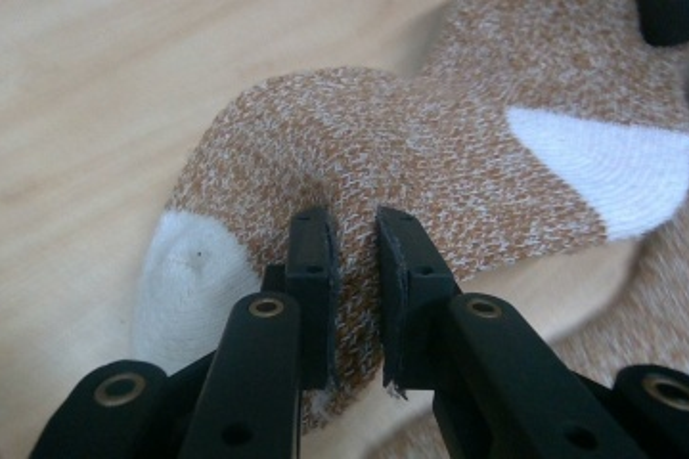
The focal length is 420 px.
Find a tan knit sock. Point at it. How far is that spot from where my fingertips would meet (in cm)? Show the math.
Where the fingertips would meet: pixel (347, 257), depth ≈ 11.4 cm
Tan knit sock: pixel (525, 146), depth ≈ 13.6 cm
Ahead = object depth - fingertip depth = 13.6 - 11.4 = 2.2 cm
Right of the fingertips ≈ 6.1 cm
Down from the fingertips ≈ -3.5 cm
Total distance = √(ahead² + right² + down²) = √(2.2² + 6.1² + (-3.5)²) = 7.4 cm
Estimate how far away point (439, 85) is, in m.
0.156
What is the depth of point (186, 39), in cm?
21.2
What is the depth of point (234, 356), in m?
0.061
